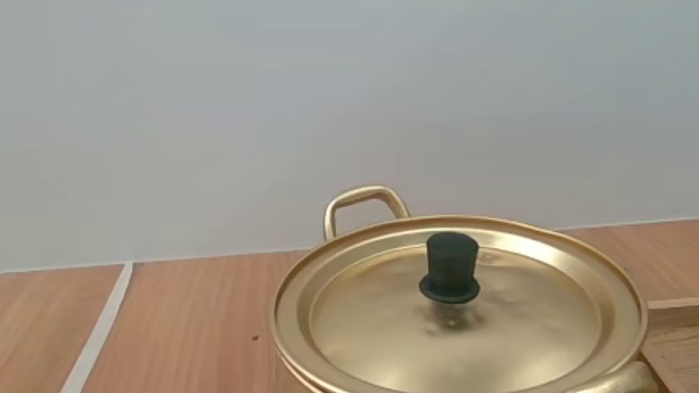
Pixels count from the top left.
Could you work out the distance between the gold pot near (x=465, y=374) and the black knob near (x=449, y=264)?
around 2.1 in
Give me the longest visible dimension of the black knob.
around 1.3 in
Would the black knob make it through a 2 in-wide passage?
yes
